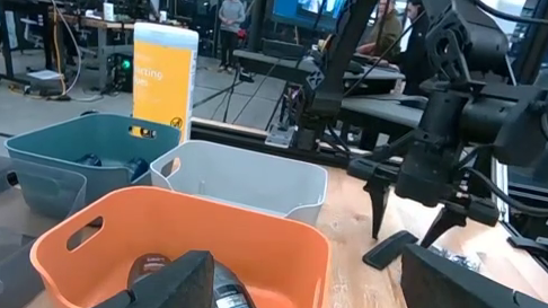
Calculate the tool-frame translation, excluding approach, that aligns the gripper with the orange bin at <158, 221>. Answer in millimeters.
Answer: Left: 122 mm and down: 92 mm.
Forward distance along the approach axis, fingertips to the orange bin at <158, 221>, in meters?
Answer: 0.227 m.
